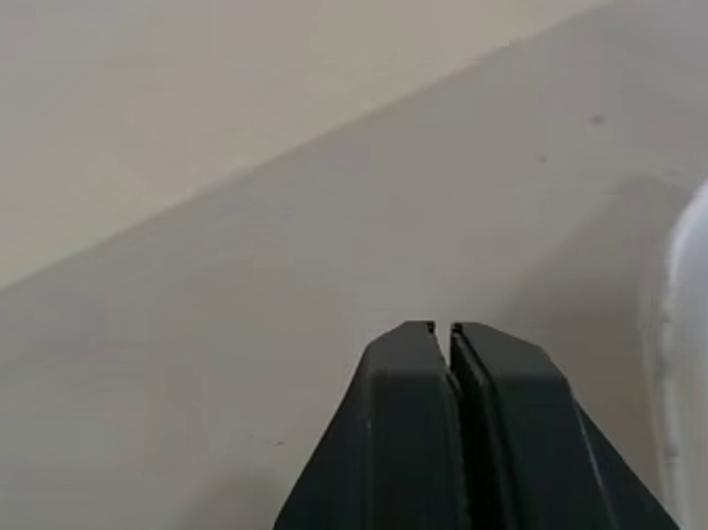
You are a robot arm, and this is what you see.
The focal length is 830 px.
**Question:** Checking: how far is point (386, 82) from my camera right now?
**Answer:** The depth is 14.1 in.

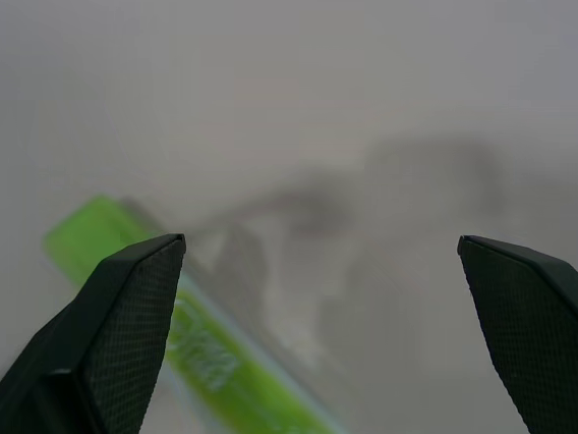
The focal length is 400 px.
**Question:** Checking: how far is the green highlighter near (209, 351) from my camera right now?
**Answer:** The depth is 4.7 in.

